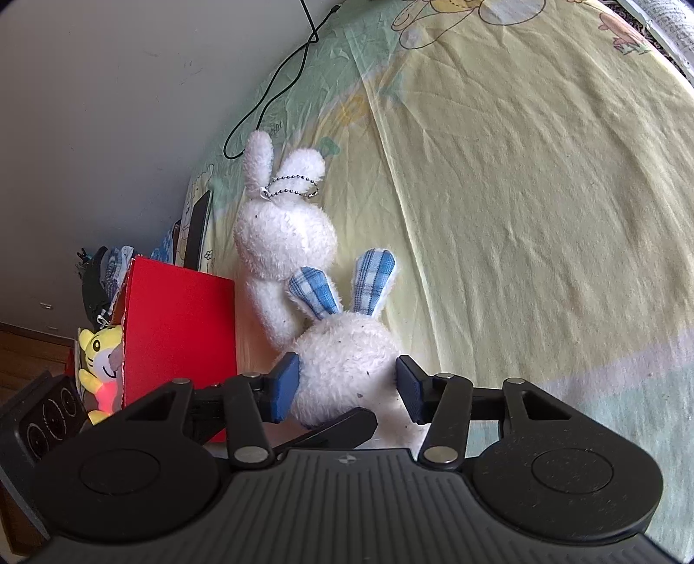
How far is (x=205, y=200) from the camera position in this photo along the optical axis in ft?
1.70

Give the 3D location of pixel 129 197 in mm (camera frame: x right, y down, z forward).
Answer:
(-610, -235, 723)

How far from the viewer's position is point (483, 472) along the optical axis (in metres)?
0.05

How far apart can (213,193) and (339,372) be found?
0.48 meters

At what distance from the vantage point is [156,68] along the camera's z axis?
42.0 cm

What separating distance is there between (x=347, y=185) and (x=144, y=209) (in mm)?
795

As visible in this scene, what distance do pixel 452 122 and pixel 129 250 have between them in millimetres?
986

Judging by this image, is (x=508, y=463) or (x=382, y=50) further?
(x=382, y=50)

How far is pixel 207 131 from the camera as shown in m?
0.59

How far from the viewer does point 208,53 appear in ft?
1.40

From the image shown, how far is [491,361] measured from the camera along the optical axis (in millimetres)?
155

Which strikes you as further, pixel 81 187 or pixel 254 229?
pixel 81 187

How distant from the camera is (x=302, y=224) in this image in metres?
0.22

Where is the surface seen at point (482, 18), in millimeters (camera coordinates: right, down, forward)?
(113, -227, 192)

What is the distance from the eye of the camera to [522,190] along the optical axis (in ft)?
0.52

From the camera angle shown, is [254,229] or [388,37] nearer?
[254,229]

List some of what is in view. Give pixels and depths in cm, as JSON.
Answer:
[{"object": "red box", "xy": [179, 343], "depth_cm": 29.5}, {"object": "yellow tiger toy", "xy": [101, 352], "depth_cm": 38.4}]

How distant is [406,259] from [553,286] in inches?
3.83
